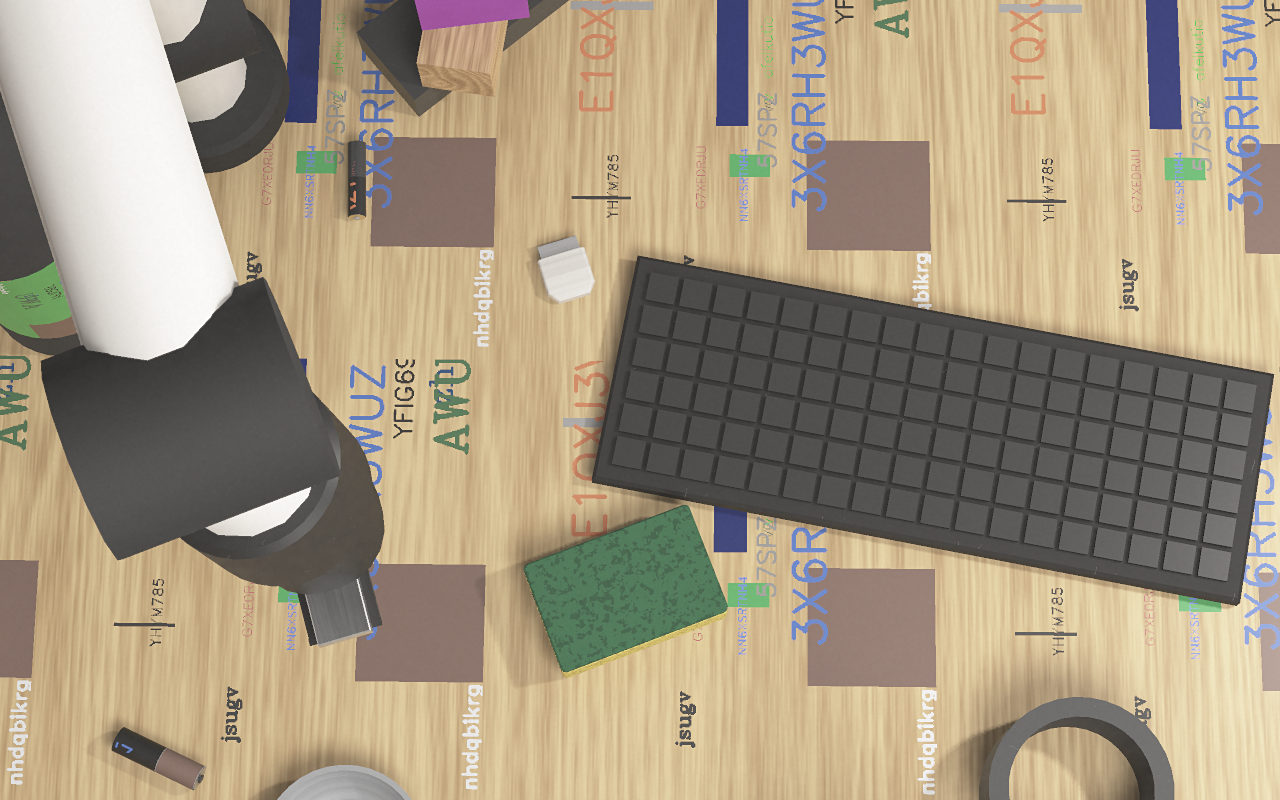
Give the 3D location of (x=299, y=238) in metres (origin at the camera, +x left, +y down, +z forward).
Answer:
(0.192, -0.091, 1.565)

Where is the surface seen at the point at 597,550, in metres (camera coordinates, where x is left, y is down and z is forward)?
(0.023, 0.081, 1.493)

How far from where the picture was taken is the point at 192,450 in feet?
2.979

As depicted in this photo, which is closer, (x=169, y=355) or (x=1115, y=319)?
(x=169, y=355)

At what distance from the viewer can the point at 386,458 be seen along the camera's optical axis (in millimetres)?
1535

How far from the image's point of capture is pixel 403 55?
1.559 m

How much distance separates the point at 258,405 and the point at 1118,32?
0.816 m

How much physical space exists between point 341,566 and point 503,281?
0.485 metres

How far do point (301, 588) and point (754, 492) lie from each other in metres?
0.451

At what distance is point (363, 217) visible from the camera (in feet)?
5.126

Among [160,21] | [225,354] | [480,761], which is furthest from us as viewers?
[480,761]

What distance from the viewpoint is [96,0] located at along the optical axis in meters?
0.914

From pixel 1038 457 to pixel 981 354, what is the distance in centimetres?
6.6

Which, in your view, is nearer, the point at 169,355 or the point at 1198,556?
the point at 169,355

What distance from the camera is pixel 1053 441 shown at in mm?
1516

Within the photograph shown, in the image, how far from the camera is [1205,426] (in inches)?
59.71

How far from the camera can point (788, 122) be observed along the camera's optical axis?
1.577 meters
